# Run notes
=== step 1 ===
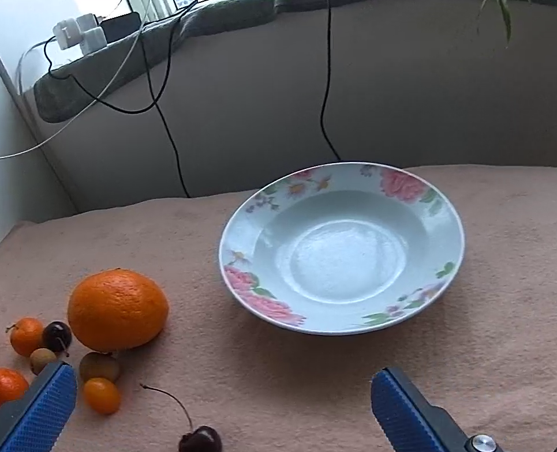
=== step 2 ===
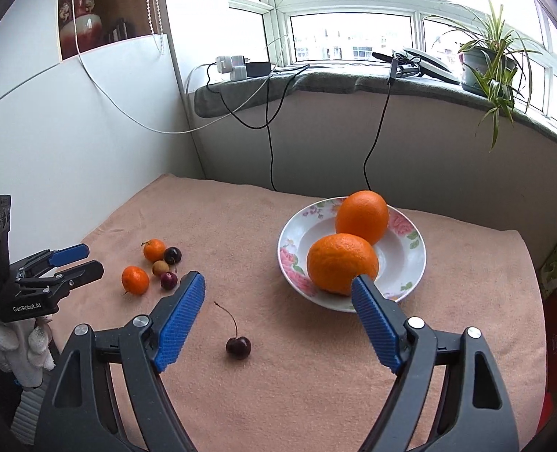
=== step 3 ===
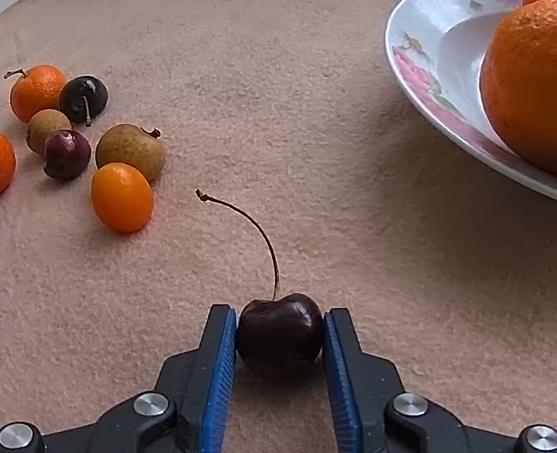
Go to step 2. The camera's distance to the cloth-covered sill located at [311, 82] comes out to 15.0 inches.
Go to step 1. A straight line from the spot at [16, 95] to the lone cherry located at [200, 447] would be 24.9 inches long.
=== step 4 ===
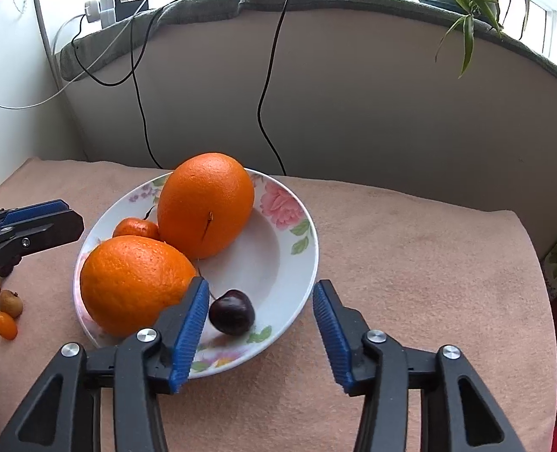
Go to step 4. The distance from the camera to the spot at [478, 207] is 15.1 inches.
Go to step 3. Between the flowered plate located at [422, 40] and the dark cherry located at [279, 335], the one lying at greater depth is the flowered plate.
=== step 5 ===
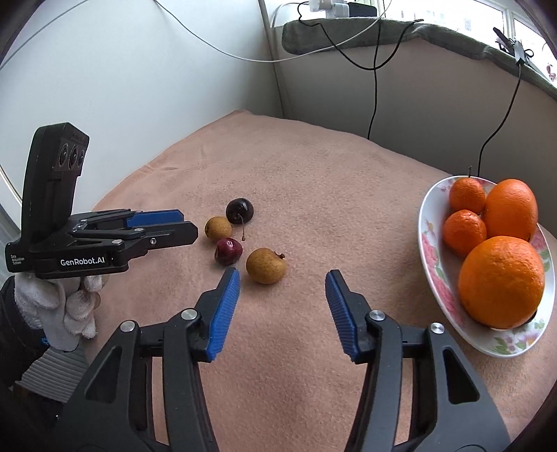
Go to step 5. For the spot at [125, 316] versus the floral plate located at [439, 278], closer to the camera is the floral plate located at [439, 278].
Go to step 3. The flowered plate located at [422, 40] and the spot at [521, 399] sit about 6.2 inches from each other.
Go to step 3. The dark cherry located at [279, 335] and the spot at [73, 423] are 3.1 inches apart.
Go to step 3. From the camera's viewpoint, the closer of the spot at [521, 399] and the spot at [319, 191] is the spot at [521, 399].
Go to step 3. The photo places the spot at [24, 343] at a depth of 5.7 inches.
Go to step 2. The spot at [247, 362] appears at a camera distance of 7.6 inches.
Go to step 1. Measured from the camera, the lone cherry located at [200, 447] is 6.1 inches away.
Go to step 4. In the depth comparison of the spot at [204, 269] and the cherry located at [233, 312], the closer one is the cherry located at [233, 312].
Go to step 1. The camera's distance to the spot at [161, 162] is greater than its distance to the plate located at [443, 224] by 11.3 inches.
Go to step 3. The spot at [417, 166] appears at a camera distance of 6.8 inches.
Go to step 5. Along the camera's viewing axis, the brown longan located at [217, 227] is 7.6 inches out.
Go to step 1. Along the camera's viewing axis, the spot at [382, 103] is 17.5 inches out.
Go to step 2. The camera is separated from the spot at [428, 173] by 15.4 inches.
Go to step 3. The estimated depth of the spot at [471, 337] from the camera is 5.0 inches.
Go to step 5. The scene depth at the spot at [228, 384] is 4.5 inches.
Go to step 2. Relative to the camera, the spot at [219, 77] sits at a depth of 20.8 inches.
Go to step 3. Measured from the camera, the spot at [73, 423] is 4.9 inches away.
